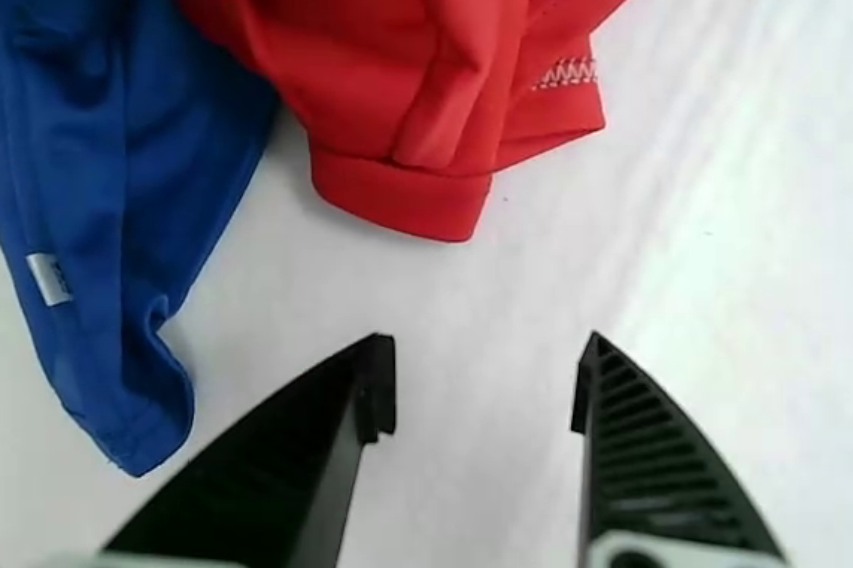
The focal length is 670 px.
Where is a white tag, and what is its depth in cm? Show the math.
Pixel: (45, 267)
Opposite edges: (39, 254), (60, 303)
Apparent size = sqrt((60 - 39)^2 + (303 - 254)^2) = 53 px
Actual size: about 1.4 cm
Distance = focal length * actual size / apparent size = 670 * 1.4 / 53 = 17.7 cm
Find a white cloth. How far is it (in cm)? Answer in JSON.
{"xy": [721, 231], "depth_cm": 17.0}
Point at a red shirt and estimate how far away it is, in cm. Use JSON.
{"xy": [419, 30], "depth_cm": 13.9}
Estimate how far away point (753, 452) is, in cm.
17.2
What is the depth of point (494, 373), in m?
0.18
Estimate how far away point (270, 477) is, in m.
0.09
